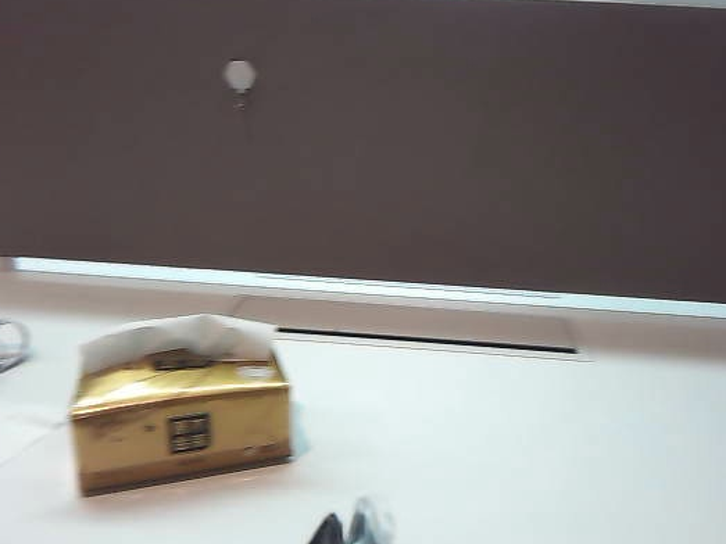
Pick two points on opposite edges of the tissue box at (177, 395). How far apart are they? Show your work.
Actual size ~ 8.6 cm
Edge pixels: (170, 351), (191, 477)
Apparent size = sqrt((191 - 170)**2 + (477 - 351)**2) = 128 px
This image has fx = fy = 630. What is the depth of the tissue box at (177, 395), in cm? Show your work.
Depth = focal length * actual size / apparent size = 630 * 8.6 / 128 = 42.3 cm
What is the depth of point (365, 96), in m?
0.688
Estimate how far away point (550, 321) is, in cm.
72.1
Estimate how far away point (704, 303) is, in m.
0.752
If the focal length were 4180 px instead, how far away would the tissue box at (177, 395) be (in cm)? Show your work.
Depth = focal length * actual size / apparent size = 4180 * 8.6 / 128 = 280.8 cm
